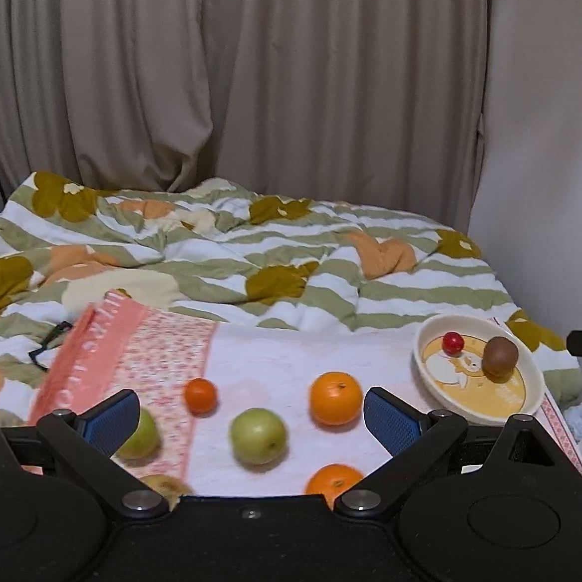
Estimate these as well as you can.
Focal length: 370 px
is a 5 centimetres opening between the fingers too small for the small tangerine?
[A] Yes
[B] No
[B] No
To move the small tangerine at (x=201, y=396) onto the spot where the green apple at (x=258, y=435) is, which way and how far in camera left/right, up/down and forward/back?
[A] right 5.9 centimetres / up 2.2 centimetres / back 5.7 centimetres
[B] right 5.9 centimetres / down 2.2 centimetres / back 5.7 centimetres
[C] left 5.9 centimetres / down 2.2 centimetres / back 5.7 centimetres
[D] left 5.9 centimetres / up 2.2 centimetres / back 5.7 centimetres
[B] right 5.9 centimetres / down 2.2 centimetres / back 5.7 centimetres
